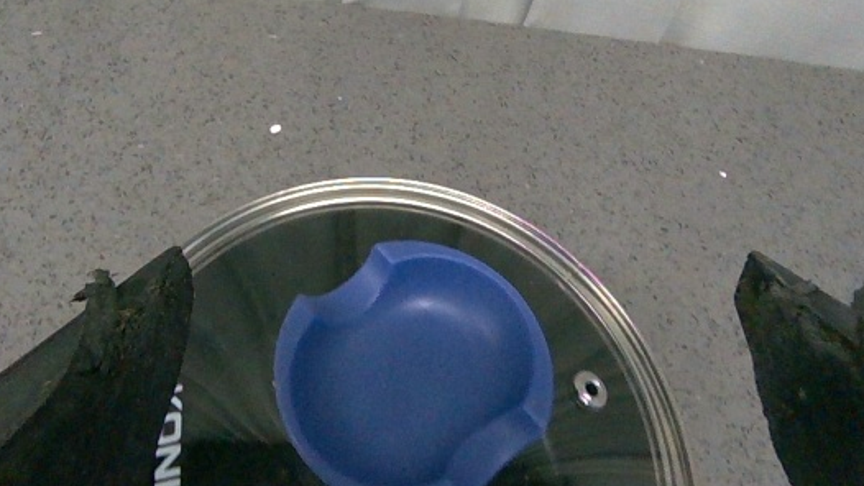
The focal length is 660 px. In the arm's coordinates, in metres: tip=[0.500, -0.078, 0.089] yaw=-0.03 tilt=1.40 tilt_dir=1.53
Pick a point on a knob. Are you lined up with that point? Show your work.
Knob: at (416, 375)
Spot straight below the gripper: (418, 434)
Offset right in the image ≈ 0.000 m
Offset up in the image ≈ 0.012 m
Image right, in the arm's axes = (cos(yaw), sin(yaw)) = (cos(-0.03), sin(-0.03)) = (1.000, -0.030)
Image up, in the arm's axes = (-sin(yaw), cos(yaw)) = (0.030, 1.000)
Move = offset right × image right + offset up × image up = 0.000 × (1.000, -0.030) + 0.012 × (0.030, 1.000) = (0.000, 0.012) m
New position = tip + move = (0.500, -0.078) + (0.000, 0.012) = (0.500, -0.066) m
Length of the move = √(0.000² + 0.012²) = 0.012 m
Lined up (within 0.02 m)? 0.012 < 0.02, so yes
